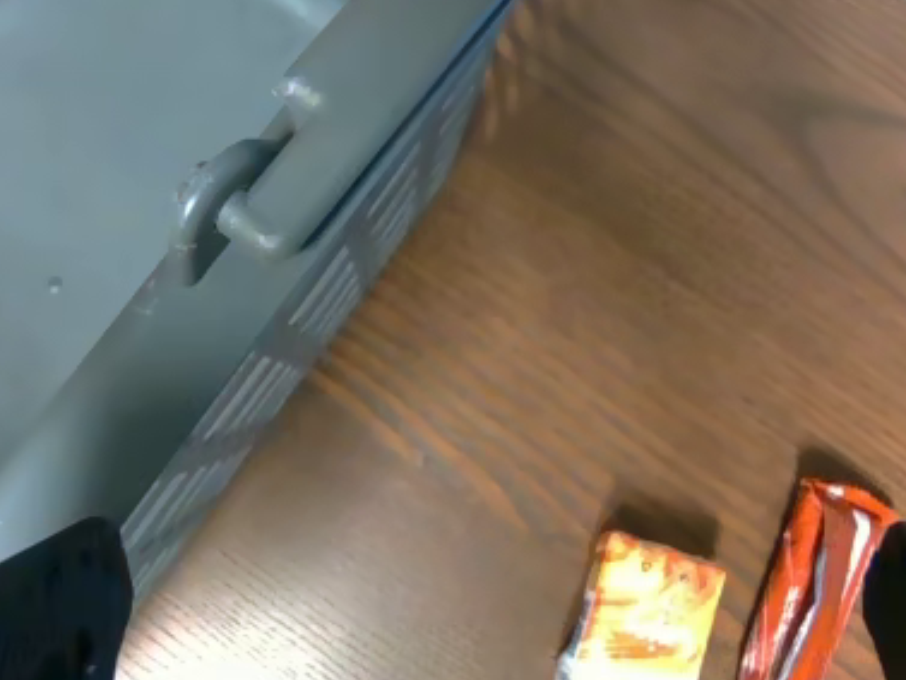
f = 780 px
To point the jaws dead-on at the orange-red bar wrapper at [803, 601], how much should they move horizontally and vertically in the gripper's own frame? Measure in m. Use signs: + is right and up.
+0.142, -0.211

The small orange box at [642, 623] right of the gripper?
yes

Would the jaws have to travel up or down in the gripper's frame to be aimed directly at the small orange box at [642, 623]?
down

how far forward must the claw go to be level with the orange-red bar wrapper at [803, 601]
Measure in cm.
18.5

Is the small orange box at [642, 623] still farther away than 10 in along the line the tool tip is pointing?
no

